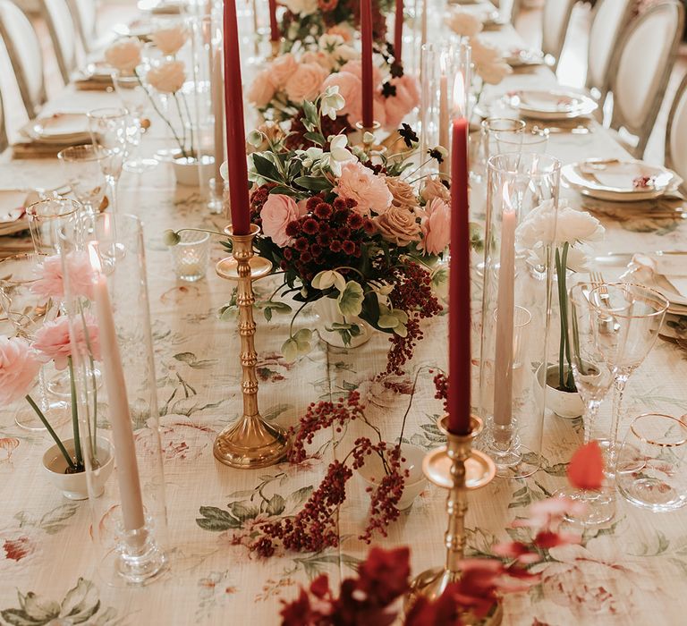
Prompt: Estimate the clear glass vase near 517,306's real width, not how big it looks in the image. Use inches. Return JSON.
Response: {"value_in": 2.3}

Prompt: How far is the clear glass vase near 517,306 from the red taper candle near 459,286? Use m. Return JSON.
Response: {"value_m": 0.272}

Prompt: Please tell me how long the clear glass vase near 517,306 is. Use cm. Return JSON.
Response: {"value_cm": 28.2}

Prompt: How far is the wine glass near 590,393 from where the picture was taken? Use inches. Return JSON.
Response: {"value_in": 46.7}

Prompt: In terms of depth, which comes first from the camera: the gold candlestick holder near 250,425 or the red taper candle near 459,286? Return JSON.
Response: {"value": "red taper candle"}

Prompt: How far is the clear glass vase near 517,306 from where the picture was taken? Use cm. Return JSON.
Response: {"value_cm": 119.9}

